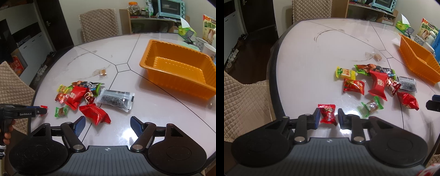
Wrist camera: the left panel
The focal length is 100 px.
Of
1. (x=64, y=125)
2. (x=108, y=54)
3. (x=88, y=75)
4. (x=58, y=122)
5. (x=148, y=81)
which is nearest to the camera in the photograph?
(x=64, y=125)

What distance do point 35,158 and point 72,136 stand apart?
0.04 meters

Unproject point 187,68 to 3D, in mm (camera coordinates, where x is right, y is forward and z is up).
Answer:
(302, 286, 94)

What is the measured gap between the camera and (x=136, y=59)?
0.37m

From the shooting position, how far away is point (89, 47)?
20.51 inches

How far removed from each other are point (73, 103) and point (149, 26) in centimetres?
153.9

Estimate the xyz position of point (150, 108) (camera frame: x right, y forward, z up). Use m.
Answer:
(0.101, 0.227, -0.035)

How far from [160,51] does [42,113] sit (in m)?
0.46

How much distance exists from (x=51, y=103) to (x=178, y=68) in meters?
0.46

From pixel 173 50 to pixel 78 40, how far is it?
1.35 meters

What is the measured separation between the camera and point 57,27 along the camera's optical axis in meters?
2.16

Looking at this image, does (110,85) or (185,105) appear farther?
(110,85)

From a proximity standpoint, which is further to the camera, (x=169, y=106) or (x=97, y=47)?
(x=97, y=47)

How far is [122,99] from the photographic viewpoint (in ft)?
0.75

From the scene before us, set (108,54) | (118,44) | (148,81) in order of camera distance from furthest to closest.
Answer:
(118,44), (108,54), (148,81)

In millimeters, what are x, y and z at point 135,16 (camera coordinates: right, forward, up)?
(296, 830, 836)

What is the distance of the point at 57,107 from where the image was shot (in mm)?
261

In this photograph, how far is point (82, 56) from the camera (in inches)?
18.25

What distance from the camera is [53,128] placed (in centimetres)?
7.9

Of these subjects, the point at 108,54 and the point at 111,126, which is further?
the point at 108,54

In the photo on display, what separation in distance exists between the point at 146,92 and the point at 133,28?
1.31 m

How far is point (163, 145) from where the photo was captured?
0.174 ft

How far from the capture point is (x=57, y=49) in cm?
270.2
